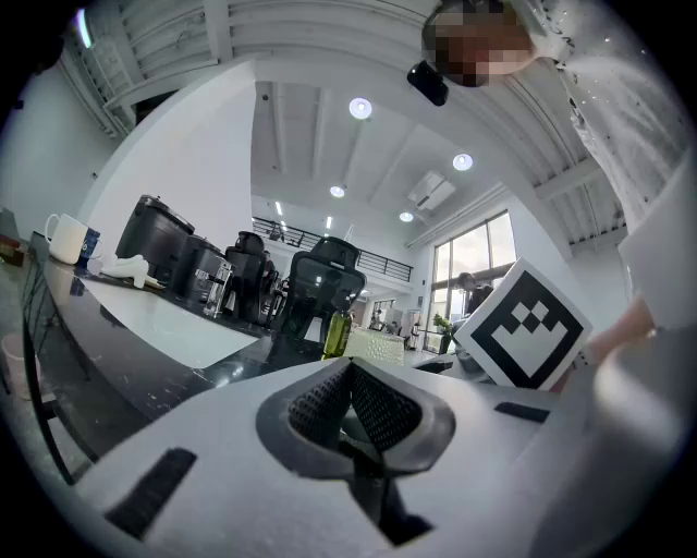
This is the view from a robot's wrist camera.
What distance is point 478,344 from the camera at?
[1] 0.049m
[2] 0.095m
2
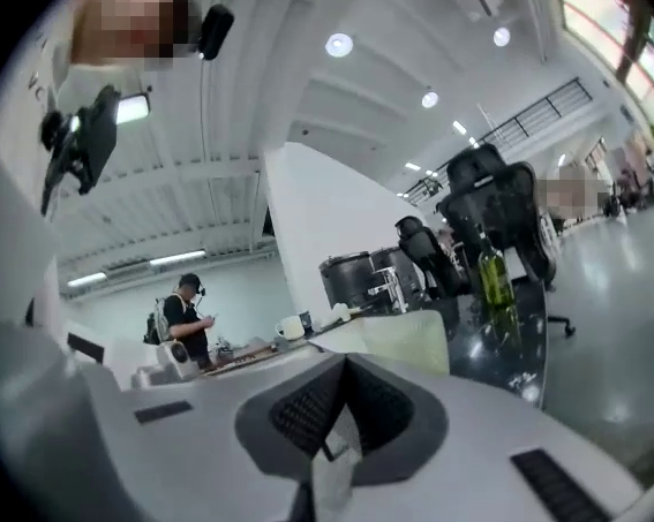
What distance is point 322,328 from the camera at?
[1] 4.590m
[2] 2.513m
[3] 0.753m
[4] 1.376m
3
